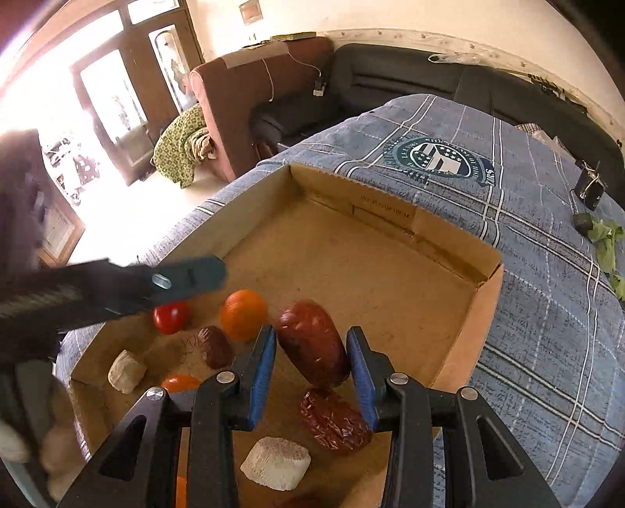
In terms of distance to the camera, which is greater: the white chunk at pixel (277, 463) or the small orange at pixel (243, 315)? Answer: The small orange.
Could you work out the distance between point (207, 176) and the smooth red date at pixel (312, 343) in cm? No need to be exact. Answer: 207cm.
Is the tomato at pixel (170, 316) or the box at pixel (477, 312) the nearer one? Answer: The box.
